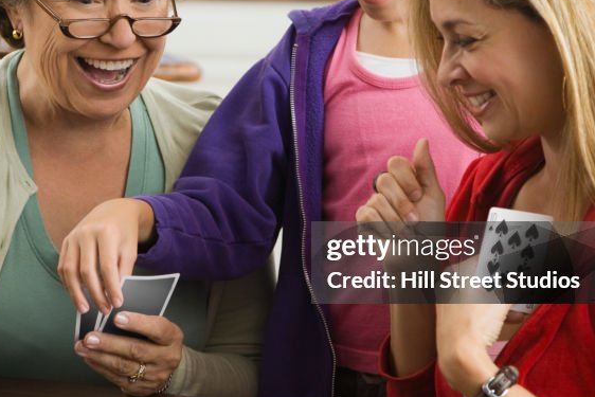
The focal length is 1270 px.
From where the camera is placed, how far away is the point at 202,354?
5.94 feet

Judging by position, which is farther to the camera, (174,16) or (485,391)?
(174,16)

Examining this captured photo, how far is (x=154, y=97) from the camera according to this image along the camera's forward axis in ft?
6.69

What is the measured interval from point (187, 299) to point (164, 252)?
21 cm

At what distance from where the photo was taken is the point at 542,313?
142 centimetres

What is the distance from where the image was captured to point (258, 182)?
184 cm

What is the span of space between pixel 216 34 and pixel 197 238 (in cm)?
323

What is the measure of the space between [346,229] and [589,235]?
18.2 inches

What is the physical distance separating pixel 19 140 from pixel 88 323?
372mm

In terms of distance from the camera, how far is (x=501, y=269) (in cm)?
144

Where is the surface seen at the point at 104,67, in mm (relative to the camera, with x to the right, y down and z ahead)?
(-276, -188, 1796)

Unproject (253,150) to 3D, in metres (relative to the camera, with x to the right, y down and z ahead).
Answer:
(-0.06, -0.07, 1.84)

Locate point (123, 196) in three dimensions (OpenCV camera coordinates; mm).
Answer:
(-266, -3, 1923)

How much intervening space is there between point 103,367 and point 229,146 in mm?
416

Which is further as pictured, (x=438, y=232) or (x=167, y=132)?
(x=167, y=132)

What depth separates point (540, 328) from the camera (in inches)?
56.0

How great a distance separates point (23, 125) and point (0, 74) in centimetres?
11

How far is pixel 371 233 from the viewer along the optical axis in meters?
1.60

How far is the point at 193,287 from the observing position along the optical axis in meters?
1.88

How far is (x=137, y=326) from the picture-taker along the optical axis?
164 centimetres

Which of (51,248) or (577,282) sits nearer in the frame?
(577,282)
